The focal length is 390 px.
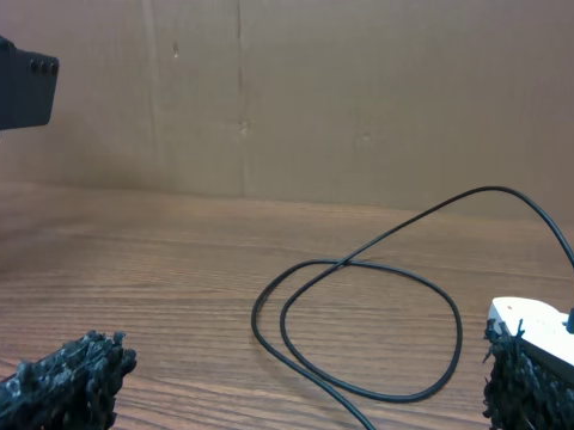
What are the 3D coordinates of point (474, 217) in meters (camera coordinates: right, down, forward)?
(0.288, 0.005, 0.580)

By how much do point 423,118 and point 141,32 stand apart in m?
0.435

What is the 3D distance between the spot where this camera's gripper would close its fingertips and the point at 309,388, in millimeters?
238

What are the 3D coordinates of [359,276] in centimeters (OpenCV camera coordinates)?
(8.4, 7.1, 44.6)

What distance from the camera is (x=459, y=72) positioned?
0.519 m

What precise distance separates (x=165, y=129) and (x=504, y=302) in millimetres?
538

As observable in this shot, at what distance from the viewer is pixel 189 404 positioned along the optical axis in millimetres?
299

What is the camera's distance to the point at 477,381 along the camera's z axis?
12.09 inches

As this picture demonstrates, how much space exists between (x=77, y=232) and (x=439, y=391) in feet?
1.633

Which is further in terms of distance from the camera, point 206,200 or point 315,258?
point 206,200

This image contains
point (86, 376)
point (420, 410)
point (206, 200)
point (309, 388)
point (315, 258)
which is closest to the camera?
point (86, 376)

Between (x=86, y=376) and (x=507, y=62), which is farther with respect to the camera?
(x=507, y=62)

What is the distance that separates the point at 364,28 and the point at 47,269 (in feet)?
1.655

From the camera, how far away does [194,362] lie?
1.106 feet

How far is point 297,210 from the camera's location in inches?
23.93

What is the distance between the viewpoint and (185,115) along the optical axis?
0.622 metres

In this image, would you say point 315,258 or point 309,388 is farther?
point 315,258

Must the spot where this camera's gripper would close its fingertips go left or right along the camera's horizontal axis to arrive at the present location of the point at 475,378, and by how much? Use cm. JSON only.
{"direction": "right", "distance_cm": 15.0}

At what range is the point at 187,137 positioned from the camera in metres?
0.637

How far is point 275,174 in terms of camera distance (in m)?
0.633

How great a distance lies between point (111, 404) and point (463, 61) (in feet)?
1.854

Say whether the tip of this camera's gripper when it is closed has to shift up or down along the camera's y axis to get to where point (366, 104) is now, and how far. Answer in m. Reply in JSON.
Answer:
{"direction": "up", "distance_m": 0.196}

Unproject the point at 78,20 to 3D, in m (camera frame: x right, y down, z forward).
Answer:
(-0.312, -0.292, 0.596)

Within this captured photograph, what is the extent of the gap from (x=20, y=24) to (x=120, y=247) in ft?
1.312

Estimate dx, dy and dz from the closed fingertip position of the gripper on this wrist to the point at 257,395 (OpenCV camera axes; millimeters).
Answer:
(-28, 106, 209)

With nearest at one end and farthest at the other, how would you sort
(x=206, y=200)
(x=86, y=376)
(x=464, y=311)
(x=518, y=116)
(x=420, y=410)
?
(x=86, y=376)
(x=420, y=410)
(x=464, y=311)
(x=518, y=116)
(x=206, y=200)

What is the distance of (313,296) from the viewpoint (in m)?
0.413
